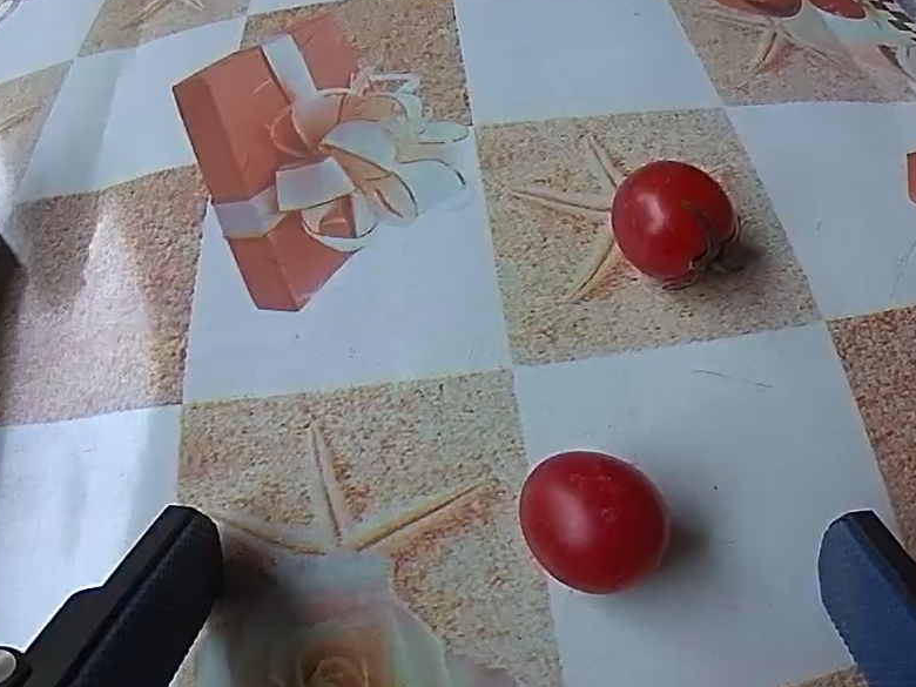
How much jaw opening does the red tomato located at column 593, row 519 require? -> 2.0 cm wide.
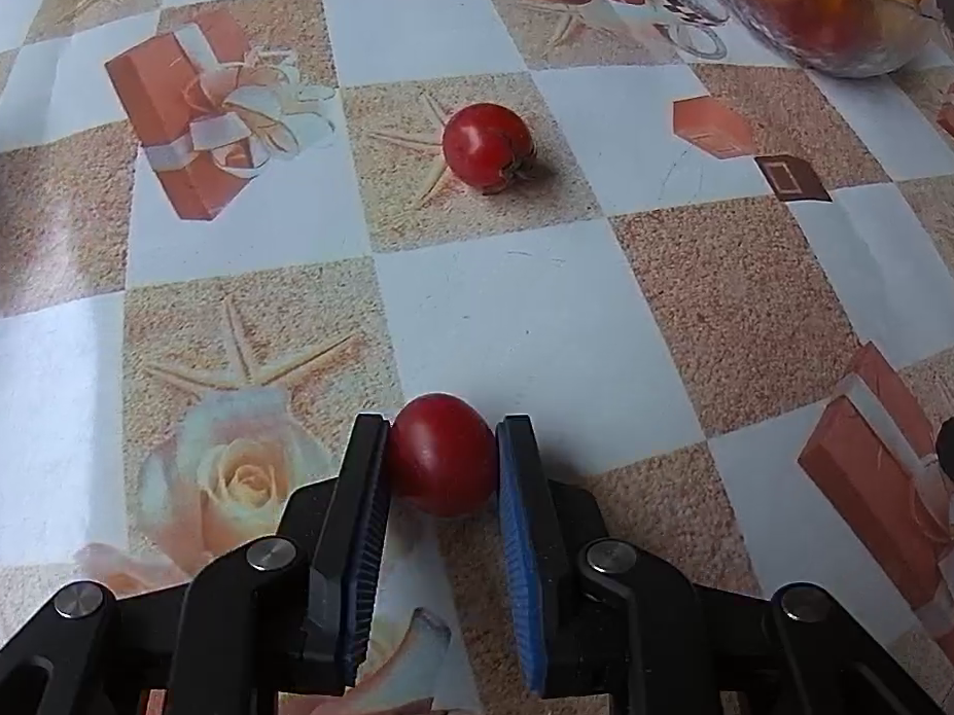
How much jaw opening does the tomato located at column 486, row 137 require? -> 2.2 cm wide.
